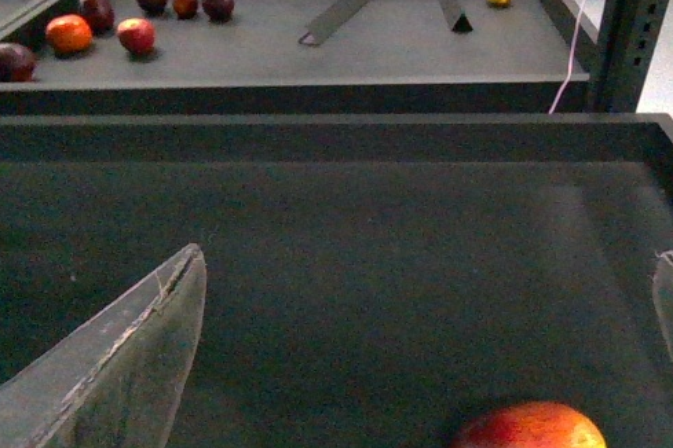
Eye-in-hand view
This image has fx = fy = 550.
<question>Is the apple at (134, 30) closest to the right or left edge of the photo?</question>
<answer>left</answer>
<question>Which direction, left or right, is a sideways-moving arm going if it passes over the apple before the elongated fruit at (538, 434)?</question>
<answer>right</answer>
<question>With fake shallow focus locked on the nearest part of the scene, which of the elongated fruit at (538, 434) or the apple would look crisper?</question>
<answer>the elongated fruit</answer>
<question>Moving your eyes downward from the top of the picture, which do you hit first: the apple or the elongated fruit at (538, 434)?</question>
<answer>the apple</answer>
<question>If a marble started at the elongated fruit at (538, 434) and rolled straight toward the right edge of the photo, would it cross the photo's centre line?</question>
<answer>no</answer>
